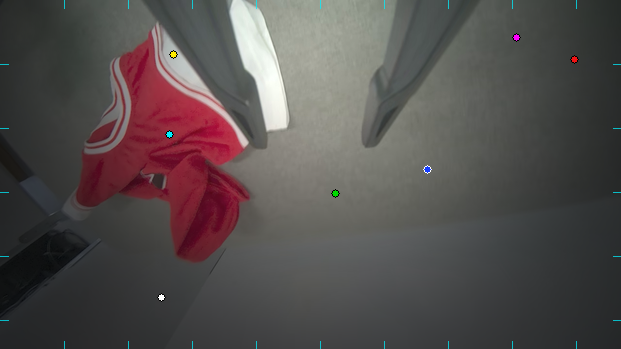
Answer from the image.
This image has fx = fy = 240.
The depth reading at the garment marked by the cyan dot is 27.7 cm.
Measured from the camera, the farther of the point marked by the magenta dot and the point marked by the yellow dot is the point marked by the yellow dot.
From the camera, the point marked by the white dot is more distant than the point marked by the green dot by 38.0 cm.
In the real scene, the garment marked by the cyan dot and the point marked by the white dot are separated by 65.1 cm, point to point.
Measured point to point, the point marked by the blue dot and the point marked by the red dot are 15.4 cm apart.
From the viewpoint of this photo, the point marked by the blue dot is 27.3 cm away.
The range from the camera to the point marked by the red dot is 18.8 cm.
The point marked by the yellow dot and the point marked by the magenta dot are 30.9 cm apart.
